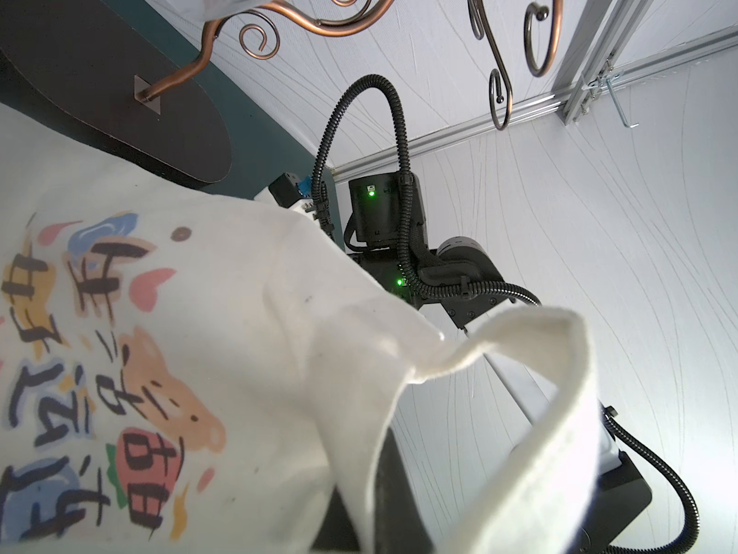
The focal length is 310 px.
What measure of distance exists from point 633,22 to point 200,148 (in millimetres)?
607

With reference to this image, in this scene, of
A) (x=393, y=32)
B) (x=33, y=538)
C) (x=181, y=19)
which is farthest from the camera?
(x=393, y=32)

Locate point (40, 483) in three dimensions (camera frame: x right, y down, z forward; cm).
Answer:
(-16.1, 9.4, 15.4)

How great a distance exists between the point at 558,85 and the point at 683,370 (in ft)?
1.888

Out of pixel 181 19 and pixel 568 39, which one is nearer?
pixel 181 19

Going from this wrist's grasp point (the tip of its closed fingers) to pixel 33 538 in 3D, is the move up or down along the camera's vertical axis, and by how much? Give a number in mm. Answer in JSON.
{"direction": "down", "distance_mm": 66}

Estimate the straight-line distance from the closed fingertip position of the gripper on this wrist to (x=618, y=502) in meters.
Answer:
0.320

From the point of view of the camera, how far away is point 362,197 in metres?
0.264

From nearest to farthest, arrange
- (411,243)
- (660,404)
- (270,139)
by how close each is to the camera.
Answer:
(411,243)
(270,139)
(660,404)

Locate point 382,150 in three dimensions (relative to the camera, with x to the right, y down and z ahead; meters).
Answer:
(0.033, -0.295, 0.764)

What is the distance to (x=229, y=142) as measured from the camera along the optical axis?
372mm

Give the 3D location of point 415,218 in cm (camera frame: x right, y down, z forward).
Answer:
(4.0, -4.7, 26.5)

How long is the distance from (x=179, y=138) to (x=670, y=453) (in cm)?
89.4

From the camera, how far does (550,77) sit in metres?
0.619

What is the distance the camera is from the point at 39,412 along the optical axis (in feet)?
0.528

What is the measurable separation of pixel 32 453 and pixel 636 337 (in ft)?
2.684

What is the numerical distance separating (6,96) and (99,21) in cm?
9.6

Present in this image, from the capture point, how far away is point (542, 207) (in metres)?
0.679

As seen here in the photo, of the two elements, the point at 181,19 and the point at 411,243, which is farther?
the point at 181,19

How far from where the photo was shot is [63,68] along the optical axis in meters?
0.219

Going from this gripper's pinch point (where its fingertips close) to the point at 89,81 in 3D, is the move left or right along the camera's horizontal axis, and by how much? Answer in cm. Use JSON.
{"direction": "left", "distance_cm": 21.4}

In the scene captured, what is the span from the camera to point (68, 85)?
0.721ft

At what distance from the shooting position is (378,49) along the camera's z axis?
1.594 feet

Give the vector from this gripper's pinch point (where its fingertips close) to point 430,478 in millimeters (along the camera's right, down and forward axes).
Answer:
(133, 364, 589)

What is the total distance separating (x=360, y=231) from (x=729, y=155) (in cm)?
78.4

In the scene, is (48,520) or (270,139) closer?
(48,520)

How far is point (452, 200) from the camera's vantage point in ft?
2.445
